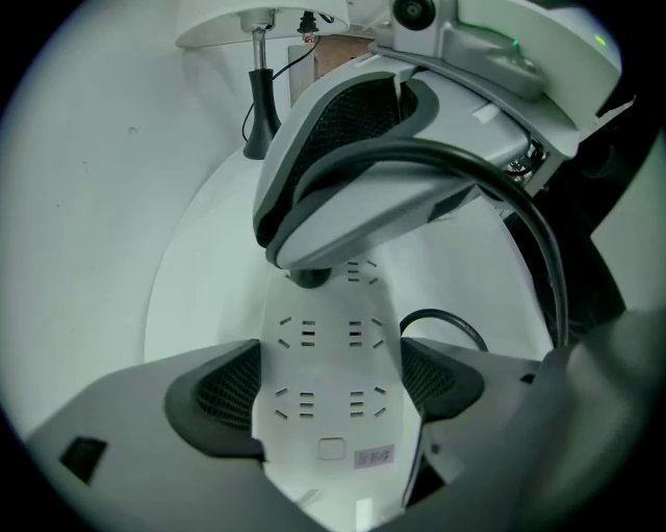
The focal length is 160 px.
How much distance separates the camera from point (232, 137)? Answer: 8.8 inches
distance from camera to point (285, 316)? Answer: 3.5 inches
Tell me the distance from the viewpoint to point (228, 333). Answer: 4.3 inches
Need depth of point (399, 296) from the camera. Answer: 5.6 inches
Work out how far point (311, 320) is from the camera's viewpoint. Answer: 3.5 inches
